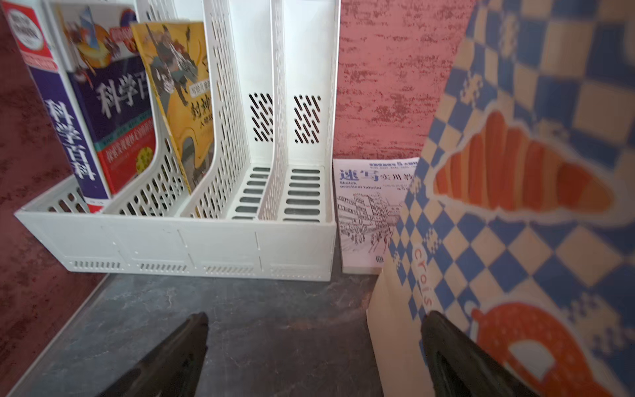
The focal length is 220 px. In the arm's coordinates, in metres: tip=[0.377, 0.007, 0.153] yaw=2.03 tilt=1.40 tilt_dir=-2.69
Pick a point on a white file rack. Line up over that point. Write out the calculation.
White file rack: at (192, 240)
Spot straight below the gripper: below the image
Error right in the image ≈ -0.127 m
Error up in the image ≈ 0.118 m
Image right, in the arm's axes = (cos(yaw), sin(yaw)) = (cos(2.03), sin(2.03)) = (-0.443, 0.896)
Image up, in the arm's axes = (-sin(yaw), cos(yaw)) = (-0.896, -0.443)
Move = error right · image right + error up · image up = -0.127 · (-0.443, 0.896) + 0.118 · (-0.896, -0.443) = (-0.049, -0.166) m
Goal = tip + move = (0.377, 0.007) + (-0.049, -0.166) = (0.328, -0.159) m
Distance to move = √((-0.049)² + (-0.166)²) = 0.173 m
Already lined up (within 0.02 m)? 0.173 ≥ 0.02, so no
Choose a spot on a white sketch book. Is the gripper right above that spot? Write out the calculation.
White sketch book: at (364, 213)
Spot straight below the gripper: below the image
Error right in the image ≈ 0.084 m
Error up in the image ≈ 0.227 m
Image right, in the arm's axes = (cos(yaw), sin(yaw)) = (cos(2.03), sin(2.03)) = (-0.443, 0.896)
Image up, in the arm's axes = (-sin(yaw), cos(yaw)) = (-0.896, -0.443)
Move = error right · image right + error up · image up = 0.084 · (-0.443, 0.896) + 0.227 · (-0.896, -0.443) = (-0.241, -0.025) m
Goal = tip + move = (0.377, 0.007) + (-0.241, -0.025) = (0.136, -0.018) m
Distance to move = √((-0.241)² + (-0.025)²) = 0.242 m
Lined up (within 0.02 m)? 0.242 ≥ 0.02, so no
